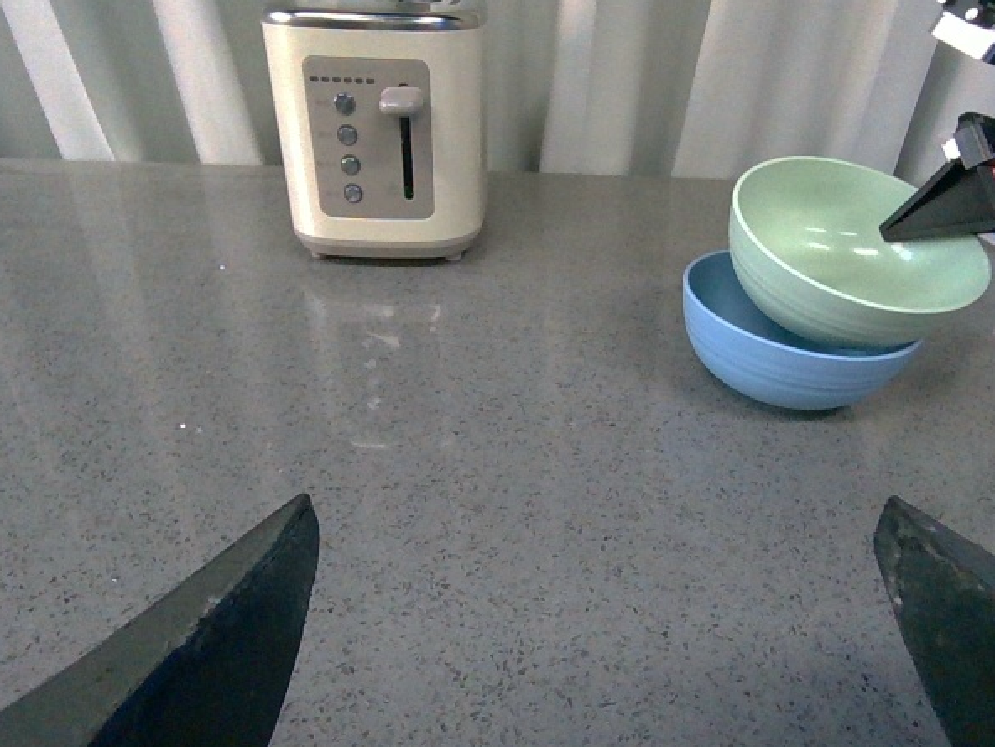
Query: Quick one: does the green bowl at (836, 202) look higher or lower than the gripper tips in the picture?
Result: The green bowl at (836, 202) is higher in the picture.
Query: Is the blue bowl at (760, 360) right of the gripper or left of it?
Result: Going by the photo, right.
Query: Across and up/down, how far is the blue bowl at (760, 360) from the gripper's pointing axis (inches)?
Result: Move the gripper 4.5 inches to the right and 3.8 inches down.
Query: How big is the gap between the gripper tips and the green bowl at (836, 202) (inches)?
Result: The green bowl at (836, 202) is 15.5 inches away.
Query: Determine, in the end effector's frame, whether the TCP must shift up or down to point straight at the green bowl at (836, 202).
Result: Go down.
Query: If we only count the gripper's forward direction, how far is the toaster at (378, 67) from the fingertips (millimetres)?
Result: Still 413 millimetres.
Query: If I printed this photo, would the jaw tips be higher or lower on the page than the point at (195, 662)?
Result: The jaw tips are higher in the photo.
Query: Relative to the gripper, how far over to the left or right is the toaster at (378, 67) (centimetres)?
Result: 10.8 centimetres to the left.
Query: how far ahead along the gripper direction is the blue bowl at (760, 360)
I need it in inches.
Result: 9.0 inches forward.
